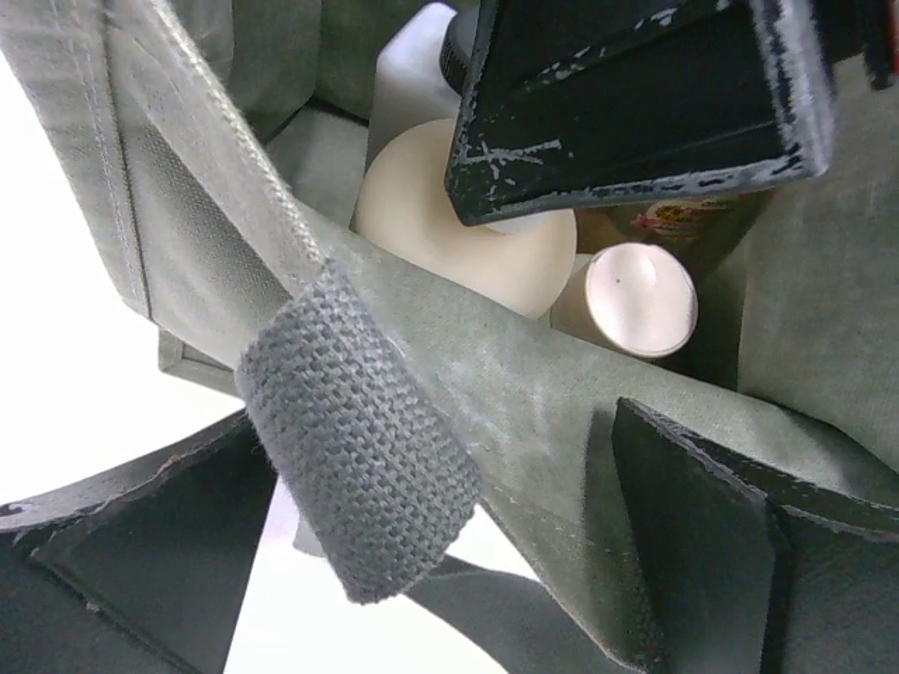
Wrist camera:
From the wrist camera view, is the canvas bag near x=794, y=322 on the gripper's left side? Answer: No
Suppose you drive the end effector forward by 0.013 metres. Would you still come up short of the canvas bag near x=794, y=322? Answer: Yes
